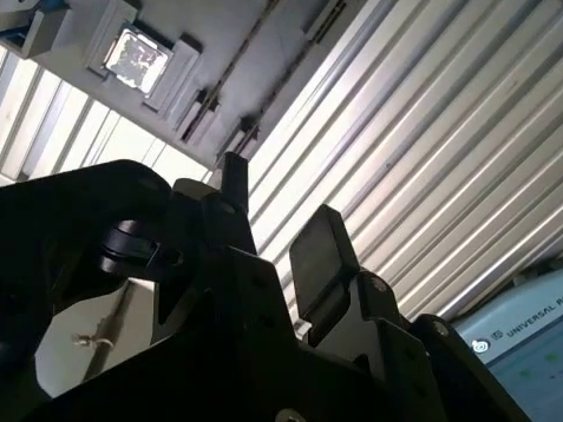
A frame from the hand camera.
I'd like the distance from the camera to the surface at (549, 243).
around 407 millimetres
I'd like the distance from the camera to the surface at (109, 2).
around 299 millimetres
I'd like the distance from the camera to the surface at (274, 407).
around 63 millimetres
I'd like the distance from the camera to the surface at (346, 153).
around 363 millimetres
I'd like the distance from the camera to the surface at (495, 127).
around 356 millimetres
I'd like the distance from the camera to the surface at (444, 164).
around 370 millimetres
